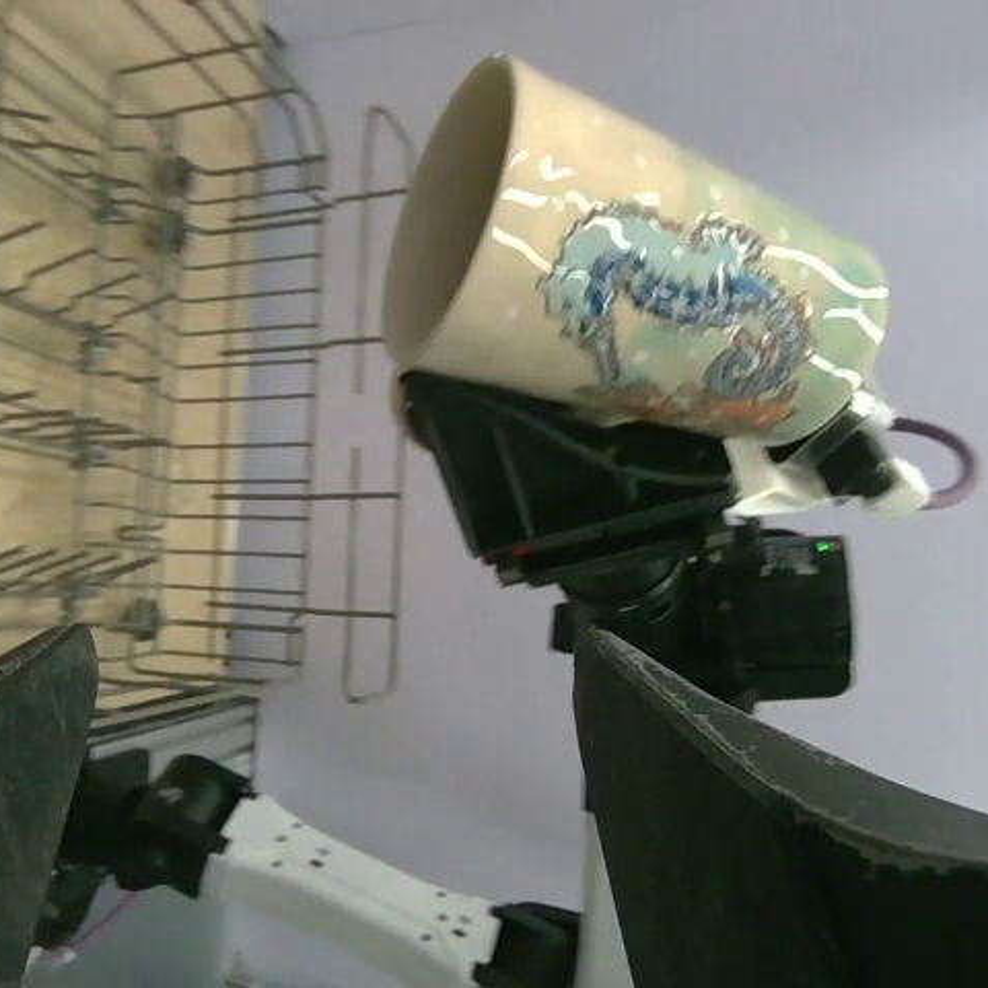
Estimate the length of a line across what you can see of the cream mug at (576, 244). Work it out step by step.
True span ≈ 16.1 cm
Endpoints: (407, 202), (884, 321)
Span in the image = √((884 - 407)² + (321 - 202)²) = 492 px
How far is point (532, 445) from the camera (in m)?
0.318
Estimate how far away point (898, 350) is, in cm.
75.3
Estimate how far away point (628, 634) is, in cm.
39.0
